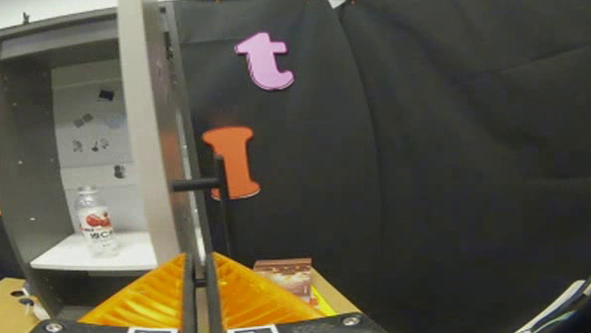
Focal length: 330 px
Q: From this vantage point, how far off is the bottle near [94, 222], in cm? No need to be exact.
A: 57
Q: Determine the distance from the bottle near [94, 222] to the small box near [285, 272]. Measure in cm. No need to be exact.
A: 58
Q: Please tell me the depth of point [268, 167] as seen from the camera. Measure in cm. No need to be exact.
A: 115
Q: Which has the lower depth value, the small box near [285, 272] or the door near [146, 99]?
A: door
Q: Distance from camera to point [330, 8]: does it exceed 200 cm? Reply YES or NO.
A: NO
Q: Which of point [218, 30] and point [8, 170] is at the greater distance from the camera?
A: point [218, 30]
